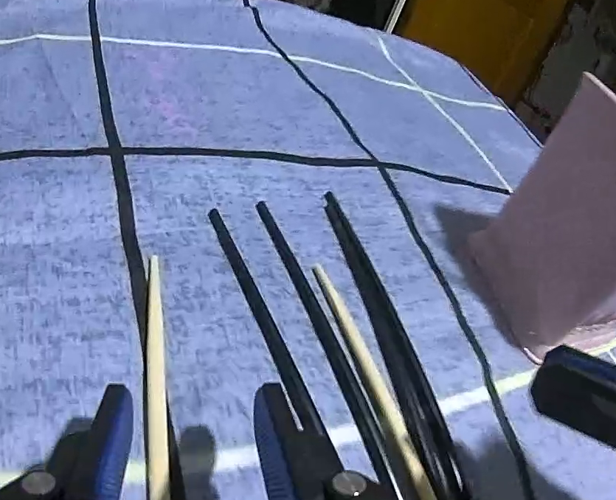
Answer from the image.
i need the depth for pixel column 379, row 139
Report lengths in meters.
0.329m.
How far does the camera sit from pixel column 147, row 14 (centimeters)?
35.4cm.
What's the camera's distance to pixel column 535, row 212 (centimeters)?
24.7cm.
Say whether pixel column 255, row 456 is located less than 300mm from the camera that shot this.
Yep.
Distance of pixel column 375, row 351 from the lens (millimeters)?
198mm.
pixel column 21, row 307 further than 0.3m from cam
Nope.
